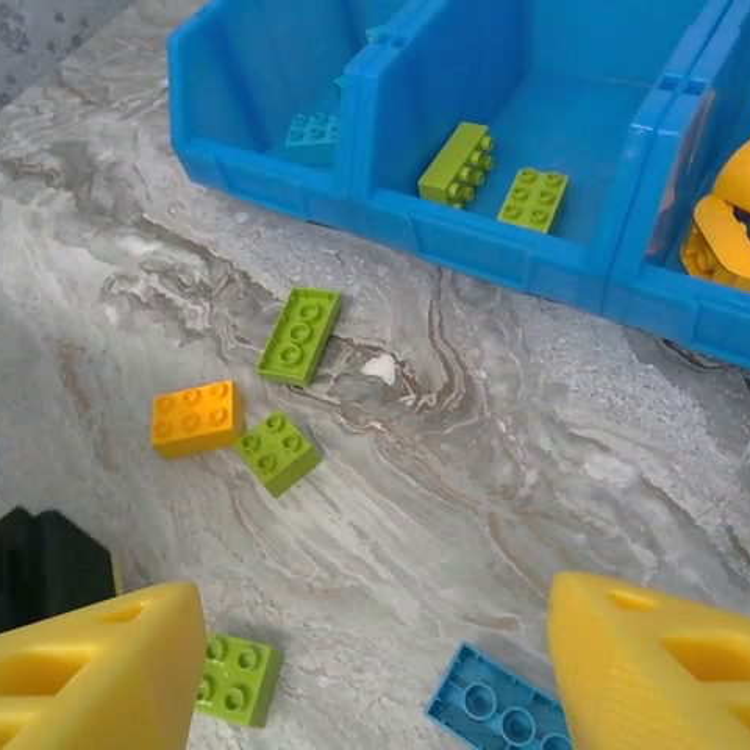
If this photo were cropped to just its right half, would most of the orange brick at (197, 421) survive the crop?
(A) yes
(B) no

(B)

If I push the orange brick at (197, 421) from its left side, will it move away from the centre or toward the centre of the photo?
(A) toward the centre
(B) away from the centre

(A)

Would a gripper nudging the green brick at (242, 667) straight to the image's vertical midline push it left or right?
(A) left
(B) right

(B)

